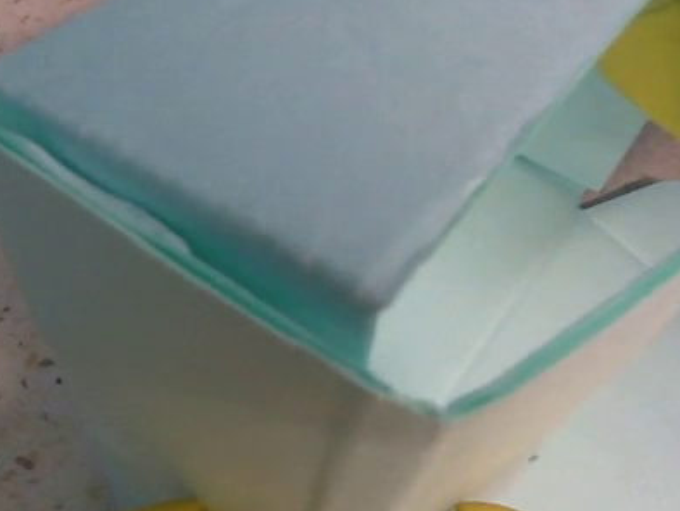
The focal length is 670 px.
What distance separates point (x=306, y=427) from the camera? 0.058 meters.
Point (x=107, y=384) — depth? 0.080 meters.
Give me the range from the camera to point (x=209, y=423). 0.069 meters.
